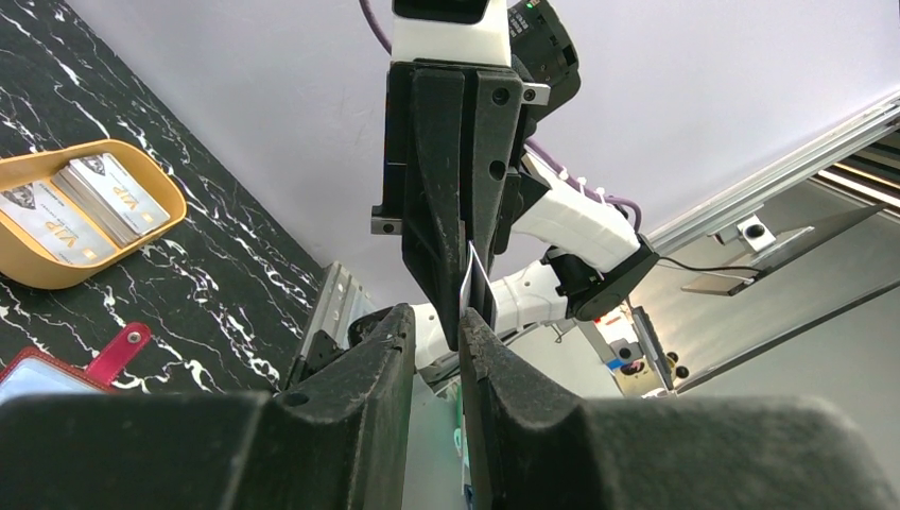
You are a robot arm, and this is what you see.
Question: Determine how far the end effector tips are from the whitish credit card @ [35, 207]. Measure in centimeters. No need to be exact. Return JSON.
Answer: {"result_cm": 42}

